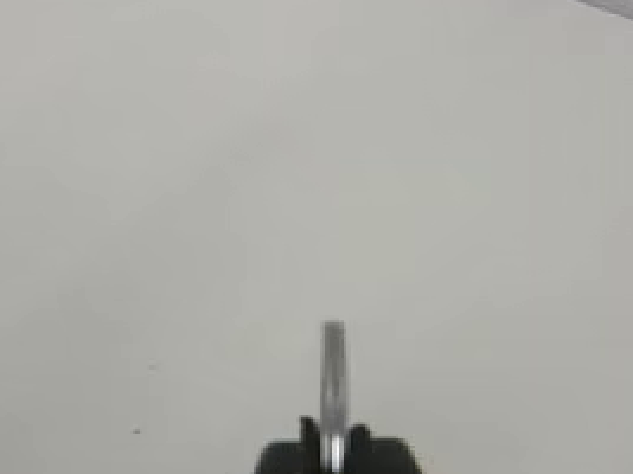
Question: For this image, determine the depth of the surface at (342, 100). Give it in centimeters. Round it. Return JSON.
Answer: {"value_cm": 50}

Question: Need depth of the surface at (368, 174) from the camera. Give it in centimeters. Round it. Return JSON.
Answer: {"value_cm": 47}

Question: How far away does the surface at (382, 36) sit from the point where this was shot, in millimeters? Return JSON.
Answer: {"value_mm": 519}

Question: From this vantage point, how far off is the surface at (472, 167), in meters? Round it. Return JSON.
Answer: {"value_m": 0.45}

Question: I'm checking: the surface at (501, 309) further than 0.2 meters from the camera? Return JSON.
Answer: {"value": true}

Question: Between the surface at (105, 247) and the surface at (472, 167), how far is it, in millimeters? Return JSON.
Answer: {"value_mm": 164}

